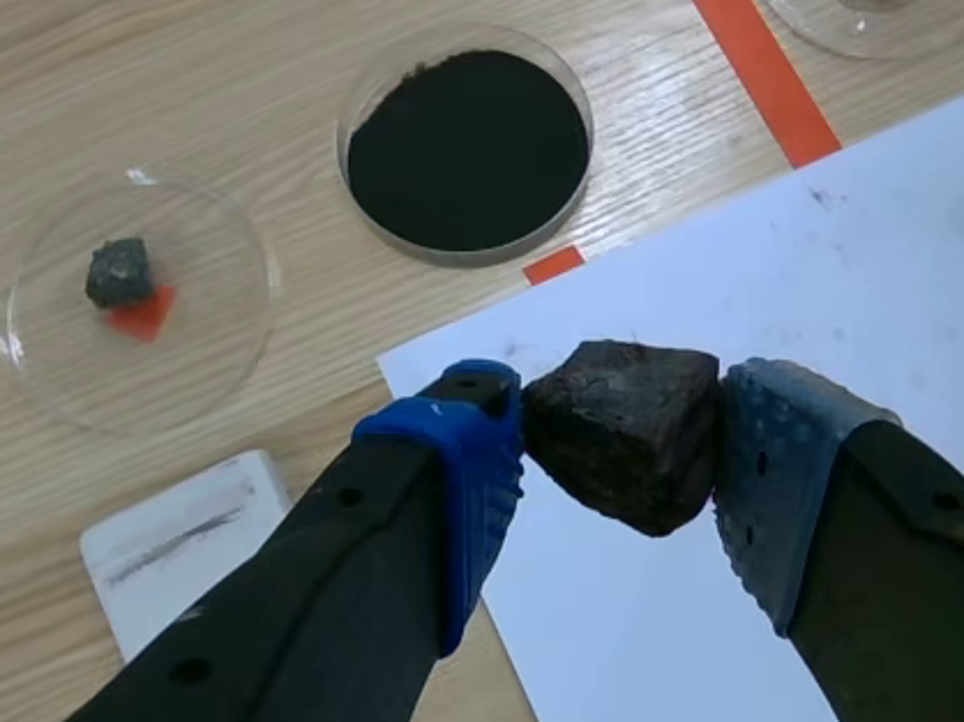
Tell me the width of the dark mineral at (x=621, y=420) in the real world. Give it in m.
Approximately 0.031 m.
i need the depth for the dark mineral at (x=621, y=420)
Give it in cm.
It's 13.5 cm away.
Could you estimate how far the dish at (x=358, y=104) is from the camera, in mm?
I'd say 324 mm.
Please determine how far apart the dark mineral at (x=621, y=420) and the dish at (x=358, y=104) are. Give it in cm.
It comes to 23.3 cm.
